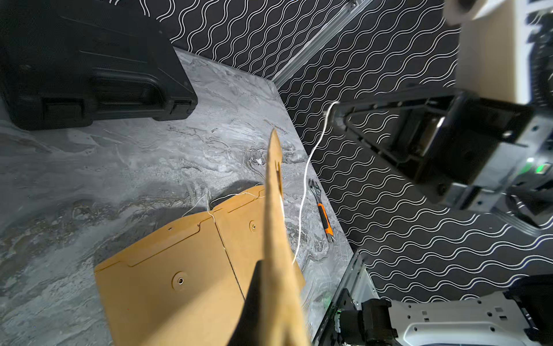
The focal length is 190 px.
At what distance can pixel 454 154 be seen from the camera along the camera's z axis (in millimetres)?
140

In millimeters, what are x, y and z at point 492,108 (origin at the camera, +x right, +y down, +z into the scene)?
(143, -33, 125)

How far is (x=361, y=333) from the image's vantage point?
45.4 centimetres

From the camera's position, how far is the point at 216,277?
32.6cm

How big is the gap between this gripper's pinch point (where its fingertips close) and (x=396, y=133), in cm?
14.5

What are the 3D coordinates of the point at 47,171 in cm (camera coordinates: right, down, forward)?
(-27.4, 0.9, 23.5)

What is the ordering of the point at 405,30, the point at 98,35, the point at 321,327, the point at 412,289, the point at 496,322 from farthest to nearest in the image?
the point at 412,289 > the point at 405,30 > the point at 321,327 > the point at 496,322 > the point at 98,35

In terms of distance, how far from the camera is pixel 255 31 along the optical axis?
594 mm

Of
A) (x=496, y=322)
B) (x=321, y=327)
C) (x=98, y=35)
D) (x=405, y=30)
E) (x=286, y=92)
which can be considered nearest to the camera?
(x=98, y=35)

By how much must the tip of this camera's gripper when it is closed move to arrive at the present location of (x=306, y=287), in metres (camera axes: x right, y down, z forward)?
(0.082, 0.231, 0.375)

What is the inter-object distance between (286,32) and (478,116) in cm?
65.5

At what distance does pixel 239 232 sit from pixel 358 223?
0.51 meters

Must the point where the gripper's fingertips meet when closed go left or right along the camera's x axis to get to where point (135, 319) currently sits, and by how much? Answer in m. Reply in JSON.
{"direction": "left", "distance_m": 0.168}

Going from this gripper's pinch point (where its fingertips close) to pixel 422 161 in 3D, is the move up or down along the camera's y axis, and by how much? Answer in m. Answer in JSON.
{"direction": "up", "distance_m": 0.052}

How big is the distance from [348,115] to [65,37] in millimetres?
359

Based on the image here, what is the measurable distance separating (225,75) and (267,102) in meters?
0.17

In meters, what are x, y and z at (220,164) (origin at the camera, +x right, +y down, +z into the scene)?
(-0.116, 0.001, 0.432)

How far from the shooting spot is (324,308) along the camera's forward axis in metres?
0.49

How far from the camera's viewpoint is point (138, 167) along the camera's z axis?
0.31 meters

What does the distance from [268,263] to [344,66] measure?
2.515ft

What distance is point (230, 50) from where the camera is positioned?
0.61m

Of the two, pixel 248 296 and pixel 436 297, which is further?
pixel 436 297

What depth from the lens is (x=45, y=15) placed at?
24.1 centimetres

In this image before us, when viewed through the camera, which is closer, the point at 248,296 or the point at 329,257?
the point at 248,296

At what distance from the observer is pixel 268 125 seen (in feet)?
2.12

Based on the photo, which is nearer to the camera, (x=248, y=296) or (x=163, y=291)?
(x=248, y=296)

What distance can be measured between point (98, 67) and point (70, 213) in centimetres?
18.2
